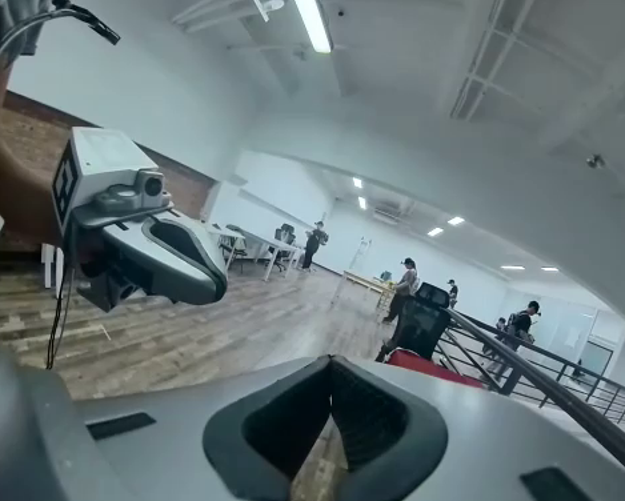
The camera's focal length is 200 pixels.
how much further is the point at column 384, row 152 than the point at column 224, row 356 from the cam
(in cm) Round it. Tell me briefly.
91cm behind.
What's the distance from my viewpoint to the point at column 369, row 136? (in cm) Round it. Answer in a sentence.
That's 260cm.
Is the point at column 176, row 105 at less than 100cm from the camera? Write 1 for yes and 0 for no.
0
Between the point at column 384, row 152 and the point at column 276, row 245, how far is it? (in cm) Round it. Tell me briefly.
Straight line: 281cm.
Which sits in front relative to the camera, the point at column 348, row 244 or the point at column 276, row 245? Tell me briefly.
the point at column 276, row 245
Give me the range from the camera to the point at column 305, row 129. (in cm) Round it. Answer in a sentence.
The point at column 305, row 129 sits about 290cm away.
